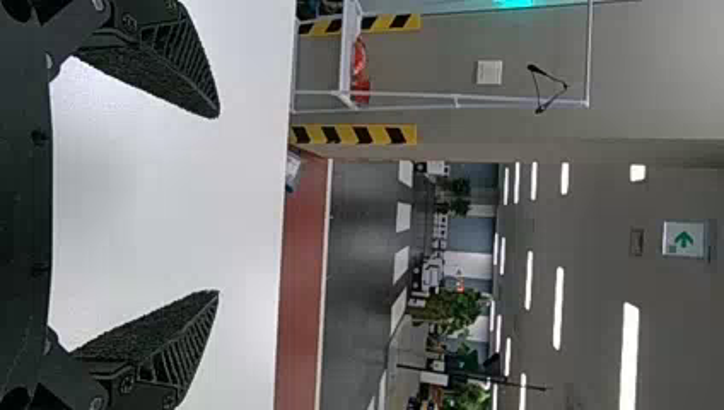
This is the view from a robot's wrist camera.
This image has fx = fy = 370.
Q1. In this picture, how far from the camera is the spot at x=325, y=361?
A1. It's 348.5 centimetres away.

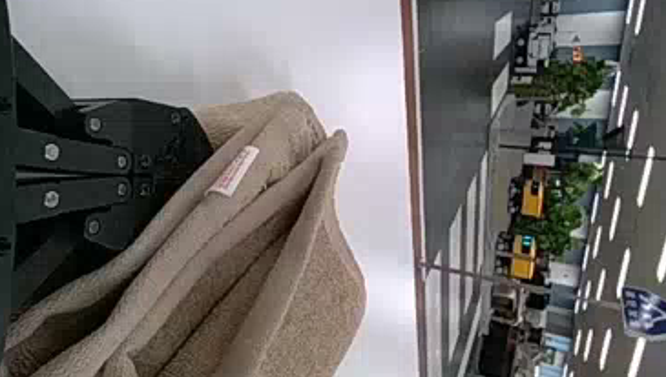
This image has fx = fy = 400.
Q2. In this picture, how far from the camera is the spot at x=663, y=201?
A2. It's 625.6 centimetres away.

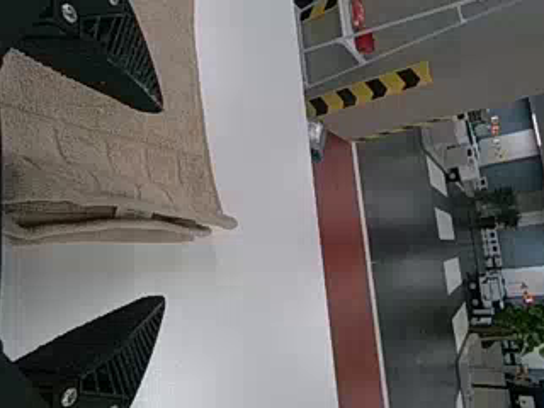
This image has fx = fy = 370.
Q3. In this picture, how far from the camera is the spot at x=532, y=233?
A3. It's 1208.9 centimetres away.

